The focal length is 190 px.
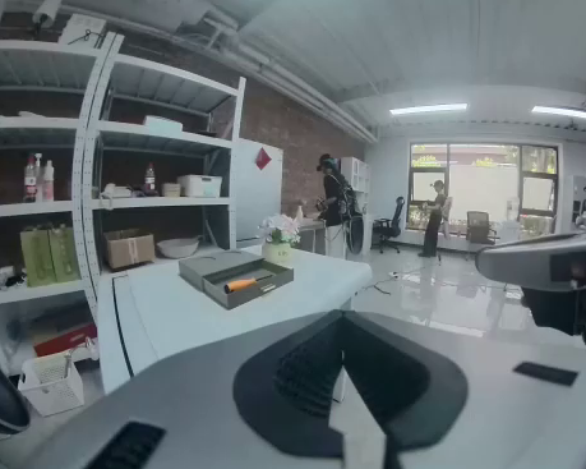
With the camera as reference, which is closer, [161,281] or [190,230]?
[161,281]

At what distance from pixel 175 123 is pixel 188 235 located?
3.527ft

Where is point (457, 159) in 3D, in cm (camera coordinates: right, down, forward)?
(366.7, -170.8, 315.5)

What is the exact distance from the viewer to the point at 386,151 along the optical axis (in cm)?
406.4

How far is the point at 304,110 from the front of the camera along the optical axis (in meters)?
2.718

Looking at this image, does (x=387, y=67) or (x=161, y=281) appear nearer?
(x=161, y=281)

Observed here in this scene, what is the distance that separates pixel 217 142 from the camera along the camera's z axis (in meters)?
1.284

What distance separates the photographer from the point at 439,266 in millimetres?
2652

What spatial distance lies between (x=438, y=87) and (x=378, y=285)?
2904 millimetres

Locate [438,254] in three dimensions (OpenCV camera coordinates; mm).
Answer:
(2884, 466, 3171)

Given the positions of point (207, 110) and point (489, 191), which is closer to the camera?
point (207, 110)

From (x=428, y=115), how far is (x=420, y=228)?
8.448 ft

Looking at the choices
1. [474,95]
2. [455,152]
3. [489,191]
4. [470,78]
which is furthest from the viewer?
[455,152]

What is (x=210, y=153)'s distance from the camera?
172.1 cm

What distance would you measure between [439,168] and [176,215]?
494.8 cm

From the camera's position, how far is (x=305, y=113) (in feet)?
9.017

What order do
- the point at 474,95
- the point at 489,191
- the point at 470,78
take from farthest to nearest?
1. the point at 489,191
2. the point at 474,95
3. the point at 470,78

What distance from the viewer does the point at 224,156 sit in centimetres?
150.6

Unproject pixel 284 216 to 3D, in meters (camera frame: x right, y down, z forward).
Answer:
(-0.036, -0.071, 0.771)

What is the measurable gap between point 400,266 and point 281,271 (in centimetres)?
278.7

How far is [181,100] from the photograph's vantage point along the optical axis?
137.9 cm

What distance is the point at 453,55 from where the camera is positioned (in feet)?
3.927

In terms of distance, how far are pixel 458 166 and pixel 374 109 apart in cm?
237.5
